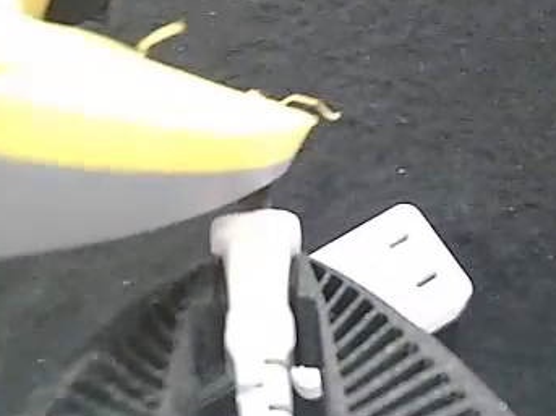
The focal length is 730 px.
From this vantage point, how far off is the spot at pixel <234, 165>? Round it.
10 centimeters
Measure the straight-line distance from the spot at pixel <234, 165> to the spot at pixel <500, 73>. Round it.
15 centimeters
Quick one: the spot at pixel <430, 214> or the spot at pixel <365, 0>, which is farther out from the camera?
The spot at pixel <365, 0>
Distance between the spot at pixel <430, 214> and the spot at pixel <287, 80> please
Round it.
6 centimeters
